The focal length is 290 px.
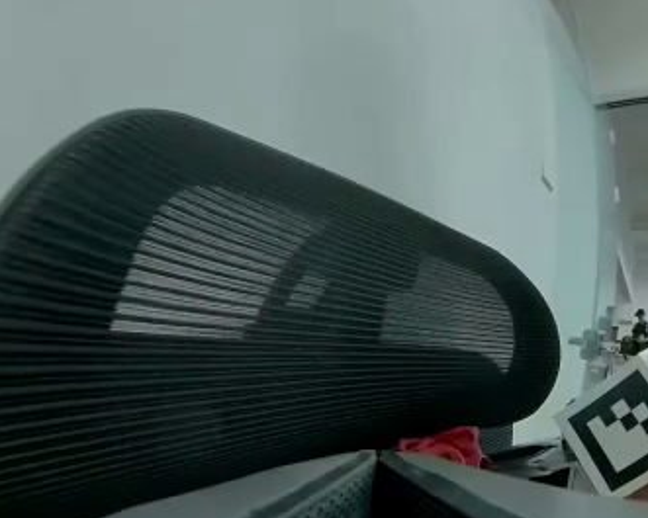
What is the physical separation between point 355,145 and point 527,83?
663 mm

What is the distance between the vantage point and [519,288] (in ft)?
0.679

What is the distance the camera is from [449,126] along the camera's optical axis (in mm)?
410

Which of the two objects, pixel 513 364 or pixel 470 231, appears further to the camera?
pixel 470 231

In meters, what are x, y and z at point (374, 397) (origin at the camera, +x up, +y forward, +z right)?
(-0.076, 0.147, 0.027)

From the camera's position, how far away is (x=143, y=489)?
91mm

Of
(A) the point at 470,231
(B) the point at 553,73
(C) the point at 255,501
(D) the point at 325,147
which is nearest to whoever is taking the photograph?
(C) the point at 255,501

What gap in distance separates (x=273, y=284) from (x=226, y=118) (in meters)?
0.187

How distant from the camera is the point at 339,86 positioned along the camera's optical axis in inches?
12.12

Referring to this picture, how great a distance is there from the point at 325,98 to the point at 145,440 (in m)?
0.318

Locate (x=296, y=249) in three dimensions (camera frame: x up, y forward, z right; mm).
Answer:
(4, 133, -12)

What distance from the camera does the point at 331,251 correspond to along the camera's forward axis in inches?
5.71

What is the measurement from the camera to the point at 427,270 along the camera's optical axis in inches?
7.16

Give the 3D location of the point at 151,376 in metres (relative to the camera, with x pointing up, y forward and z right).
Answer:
(-0.036, 0.086, -0.057)

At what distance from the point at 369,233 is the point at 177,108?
0.620 ft

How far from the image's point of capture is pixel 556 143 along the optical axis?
0.707m

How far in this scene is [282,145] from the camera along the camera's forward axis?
27.1cm

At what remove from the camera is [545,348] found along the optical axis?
0.191 metres

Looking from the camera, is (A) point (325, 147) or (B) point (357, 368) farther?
(A) point (325, 147)

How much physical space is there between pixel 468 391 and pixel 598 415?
92 millimetres

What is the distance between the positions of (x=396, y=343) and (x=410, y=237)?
6.9 cm

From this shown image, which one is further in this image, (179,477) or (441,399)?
(441,399)

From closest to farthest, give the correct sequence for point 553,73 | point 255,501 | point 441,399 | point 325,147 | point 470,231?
point 255,501
point 441,399
point 325,147
point 470,231
point 553,73
